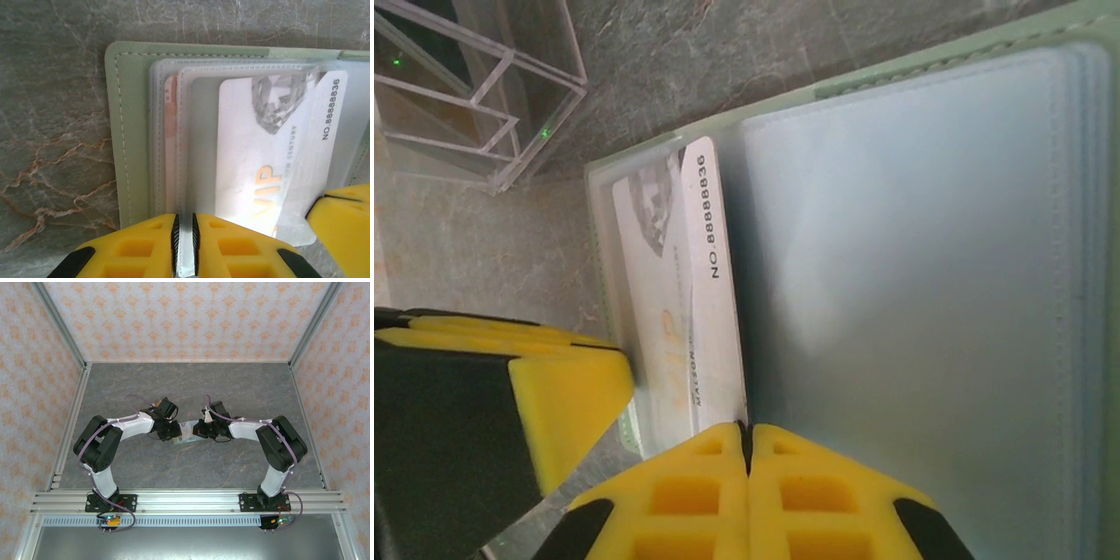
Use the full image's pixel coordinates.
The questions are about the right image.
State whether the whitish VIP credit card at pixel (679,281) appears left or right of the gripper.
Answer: The answer is left.
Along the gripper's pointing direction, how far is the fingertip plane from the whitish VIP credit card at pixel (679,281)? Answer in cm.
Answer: About 2.8 cm.
